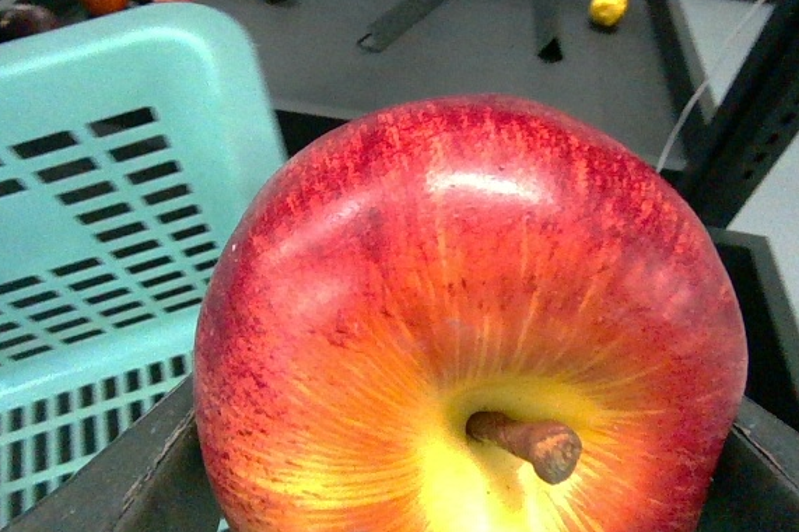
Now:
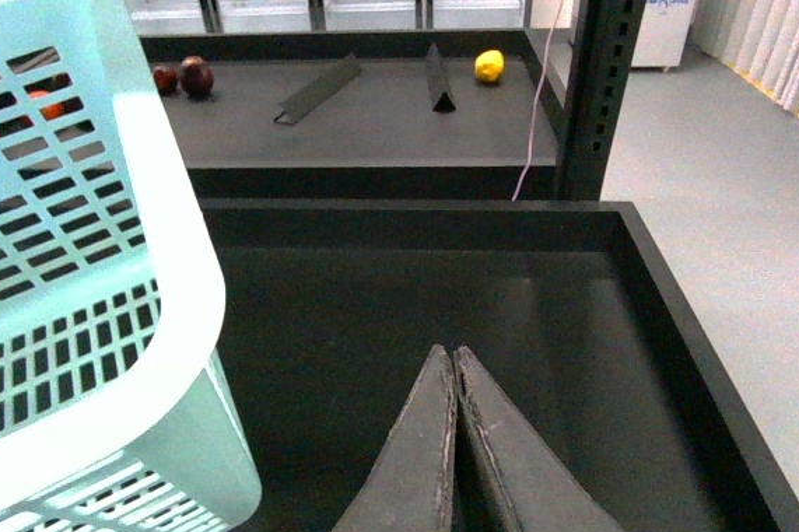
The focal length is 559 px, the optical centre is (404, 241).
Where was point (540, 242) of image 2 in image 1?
hidden
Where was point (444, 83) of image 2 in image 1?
[554, 22]
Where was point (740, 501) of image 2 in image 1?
out of view
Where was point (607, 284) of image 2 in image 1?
hidden
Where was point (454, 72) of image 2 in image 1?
[563, 5]
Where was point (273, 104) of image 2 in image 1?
[357, 19]
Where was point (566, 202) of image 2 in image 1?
hidden
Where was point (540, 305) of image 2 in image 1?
hidden
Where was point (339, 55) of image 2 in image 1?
out of view
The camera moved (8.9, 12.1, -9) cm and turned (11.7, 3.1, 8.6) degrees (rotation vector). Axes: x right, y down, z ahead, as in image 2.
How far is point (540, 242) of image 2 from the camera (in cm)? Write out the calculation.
Same point in image 1: hidden, so can't triangulate
Depth ≈ 78.3 cm
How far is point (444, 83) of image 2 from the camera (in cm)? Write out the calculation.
Same point in image 1: (554, 22)
Lens distortion: small
With the camera's turn undone = (554, 22) rotated by (-11.7, -3.1, -8.6) degrees = (491, 131)
Parallax in y = 131 - 83 = 48 px
Pixels from centre = 131 - 241 = -110 px
Depth = (focal length * move down - pixels from centre * move ahead) / parallax = (559 * 12.1 - (-110) * (-9)) / 48 = (6763.9 - 990) / 48 = 5773.9 / 48 = 120.3 cm
